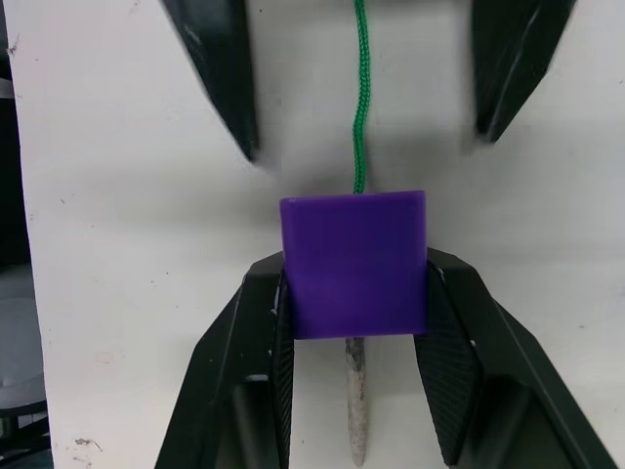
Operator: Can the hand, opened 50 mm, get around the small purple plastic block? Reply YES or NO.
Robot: YES.
